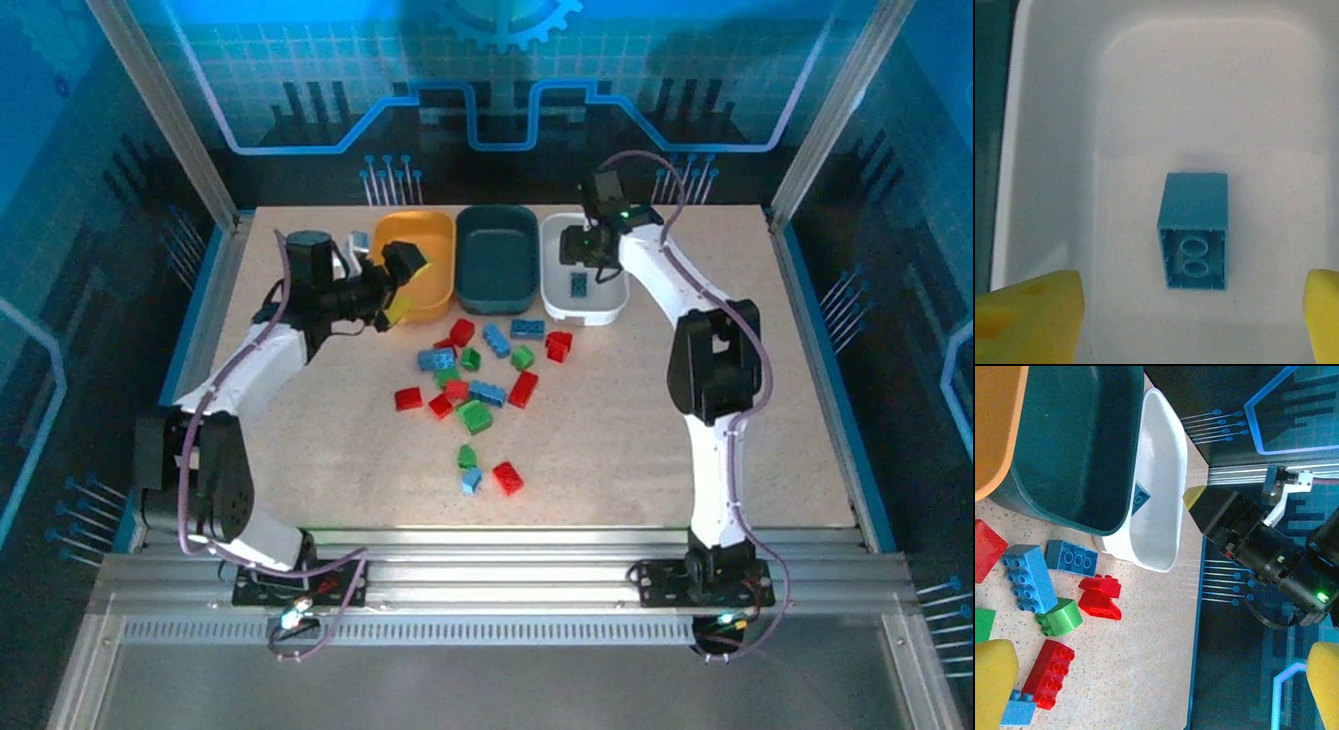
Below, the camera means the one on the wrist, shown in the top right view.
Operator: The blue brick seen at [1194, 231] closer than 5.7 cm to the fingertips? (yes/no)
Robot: No
